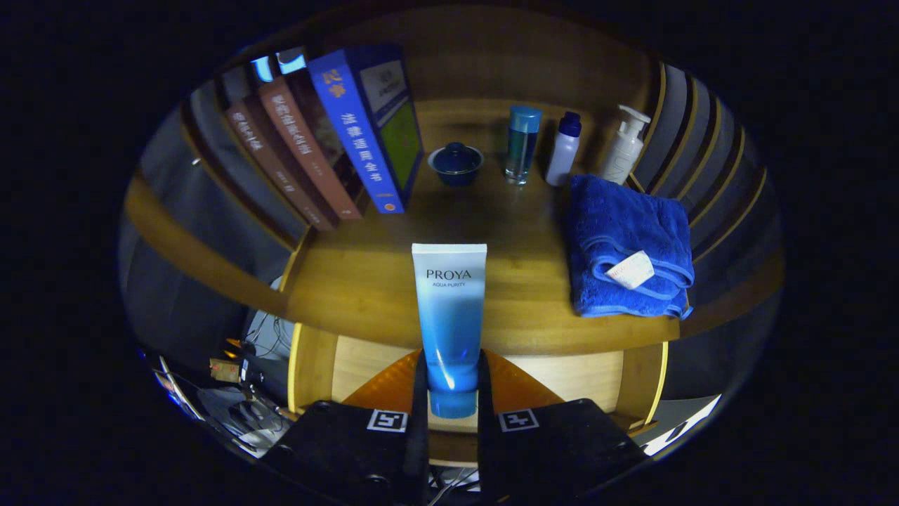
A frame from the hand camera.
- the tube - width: 30 millimetres.
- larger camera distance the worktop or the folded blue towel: The worktop.
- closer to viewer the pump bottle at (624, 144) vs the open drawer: The pump bottle.
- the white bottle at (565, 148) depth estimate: 240 millimetres.
